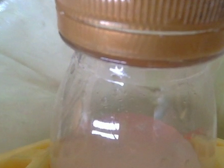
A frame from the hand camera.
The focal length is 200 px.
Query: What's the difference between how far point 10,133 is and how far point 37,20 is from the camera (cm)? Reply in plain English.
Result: Around 3.4 cm, I think.
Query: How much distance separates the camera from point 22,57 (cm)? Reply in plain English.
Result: It's 16.5 cm away.
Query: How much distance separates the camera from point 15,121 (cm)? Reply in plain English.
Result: The depth is 18.9 cm.
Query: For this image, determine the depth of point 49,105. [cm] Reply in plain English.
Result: Approximately 21.8 cm.
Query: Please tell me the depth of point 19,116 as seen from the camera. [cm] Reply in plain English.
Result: 19.2 cm or so.
